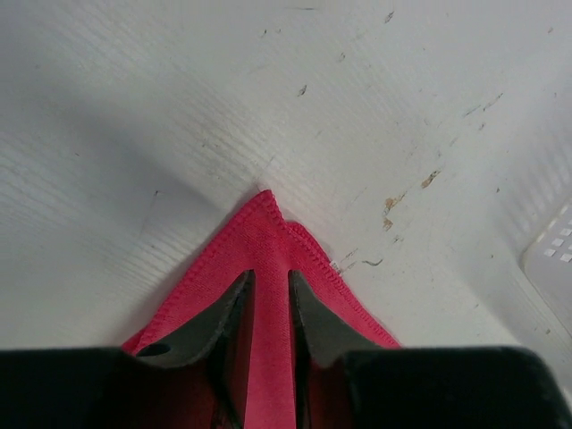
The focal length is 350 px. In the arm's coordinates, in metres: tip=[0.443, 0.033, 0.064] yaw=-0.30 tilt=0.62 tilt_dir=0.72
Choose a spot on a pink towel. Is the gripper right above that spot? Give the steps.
Pink towel: at (263, 243)
Spot straight below the gripper: (245, 237)
Error right in the image: about 0.008 m
Error up in the image: about -0.004 m
Image right, in the arm's axes = (cos(yaw), sin(yaw)) = (cos(-0.30), sin(-0.30)) = (0.955, -0.296)
Image up, in the arm's axes = (-sin(yaw), cos(yaw)) = (0.296, 0.955)
Move = error right * image right + error up * image up = 0.008 * (0.955, -0.296) + (-0.004) * (0.296, 0.955) = (0.006, -0.006) m
Goal = tip + move = (0.443, 0.033) + (0.006, -0.006) = (0.449, 0.027) m
Distance to move = sqrt(0.006^2 + (-0.006)^2) = 0.008 m
Lined up (within 0.02 m)? 0.008 < 0.02, so yes
